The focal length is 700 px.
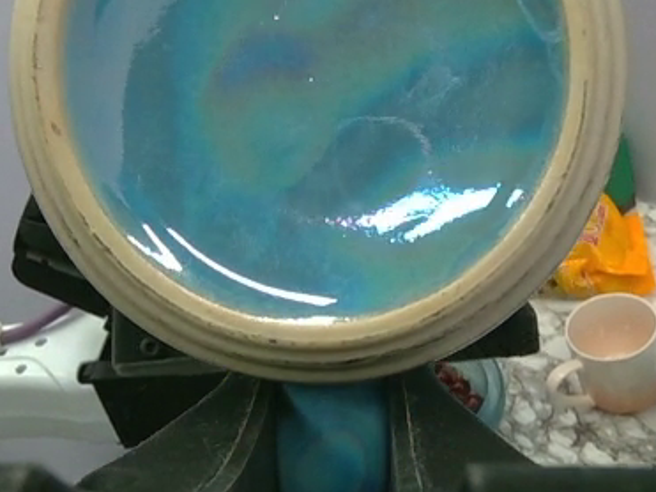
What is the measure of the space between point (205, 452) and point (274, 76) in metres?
0.048

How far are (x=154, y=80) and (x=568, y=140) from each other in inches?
2.10

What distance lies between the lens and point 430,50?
0.293 feet

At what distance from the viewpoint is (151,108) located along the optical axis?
3.62 inches

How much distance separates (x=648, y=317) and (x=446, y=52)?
25.08 inches

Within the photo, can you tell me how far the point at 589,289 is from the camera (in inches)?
30.82

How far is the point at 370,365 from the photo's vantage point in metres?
0.090

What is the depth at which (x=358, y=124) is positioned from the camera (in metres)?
0.091

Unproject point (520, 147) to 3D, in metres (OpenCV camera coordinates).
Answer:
(0.025, -0.013, 0.087)

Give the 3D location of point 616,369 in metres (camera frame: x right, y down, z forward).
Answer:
(0.265, 0.113, 0.620)

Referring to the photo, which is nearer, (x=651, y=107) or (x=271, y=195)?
(x=271, y=195)

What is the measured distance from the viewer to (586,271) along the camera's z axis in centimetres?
77.9

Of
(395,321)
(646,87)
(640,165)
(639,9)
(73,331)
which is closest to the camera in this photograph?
(395,321)

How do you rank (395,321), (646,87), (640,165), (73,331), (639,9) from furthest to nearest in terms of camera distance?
(640,165)
(646,87)
(639,9)
(73,331)
(395,321)

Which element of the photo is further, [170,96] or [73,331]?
[73,331]

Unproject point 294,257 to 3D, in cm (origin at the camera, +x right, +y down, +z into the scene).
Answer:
(-0.4, 0.2, 9.1)

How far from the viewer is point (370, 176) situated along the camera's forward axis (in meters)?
0.091

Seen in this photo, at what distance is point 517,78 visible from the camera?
8.7 centimetres

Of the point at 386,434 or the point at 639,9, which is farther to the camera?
the point at 639,9

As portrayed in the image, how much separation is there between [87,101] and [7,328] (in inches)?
13.38

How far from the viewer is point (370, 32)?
90 mm

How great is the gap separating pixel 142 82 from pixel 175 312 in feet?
0.099
